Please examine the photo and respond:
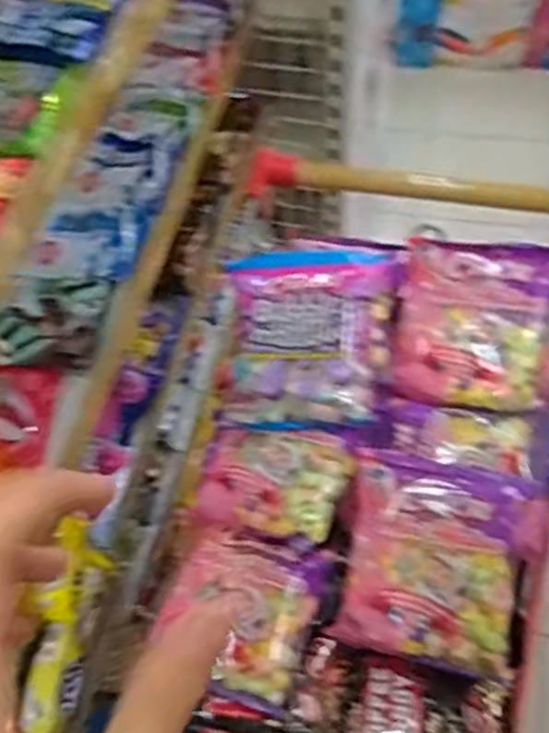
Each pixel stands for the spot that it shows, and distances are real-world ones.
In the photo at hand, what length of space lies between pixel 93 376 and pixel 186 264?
0.341m

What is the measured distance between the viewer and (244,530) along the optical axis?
682 millimetres

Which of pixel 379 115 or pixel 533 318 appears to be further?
pixel 379 115

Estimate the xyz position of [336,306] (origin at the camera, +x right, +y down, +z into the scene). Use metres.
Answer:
(0.058, -0.052, 0.703)

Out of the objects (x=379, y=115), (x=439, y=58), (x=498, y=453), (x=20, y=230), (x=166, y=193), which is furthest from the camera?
(x=439, y=58)

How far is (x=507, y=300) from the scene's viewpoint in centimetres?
70.8

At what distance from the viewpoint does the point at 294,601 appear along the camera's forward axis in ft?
2.145

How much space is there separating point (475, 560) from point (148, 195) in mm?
607

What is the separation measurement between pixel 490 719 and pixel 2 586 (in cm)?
58.4

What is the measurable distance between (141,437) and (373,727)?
46.6 cm

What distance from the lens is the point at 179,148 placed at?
1.004 metres

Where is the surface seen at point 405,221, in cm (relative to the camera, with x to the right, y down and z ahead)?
(23.2, -24.9, 133.9)

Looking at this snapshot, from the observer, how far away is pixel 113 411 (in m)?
0.911

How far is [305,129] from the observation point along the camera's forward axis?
1.367 m

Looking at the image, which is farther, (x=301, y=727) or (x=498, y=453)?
(x=498, y=453)

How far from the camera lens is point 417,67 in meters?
2.712

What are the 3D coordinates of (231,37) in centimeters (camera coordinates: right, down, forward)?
(-6.8, -49.4, 117.5)

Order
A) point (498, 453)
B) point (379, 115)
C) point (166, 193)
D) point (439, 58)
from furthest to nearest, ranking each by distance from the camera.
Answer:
1. point (439, 58)
2. point (379, 115)
3. point (166, 193)
4. point (498, 453)

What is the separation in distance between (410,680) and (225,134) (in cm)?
92.3

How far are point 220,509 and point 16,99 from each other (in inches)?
15.97

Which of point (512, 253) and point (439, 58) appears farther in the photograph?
point (439, 58)

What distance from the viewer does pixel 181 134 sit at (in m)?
1.016

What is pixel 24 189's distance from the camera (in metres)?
0.600
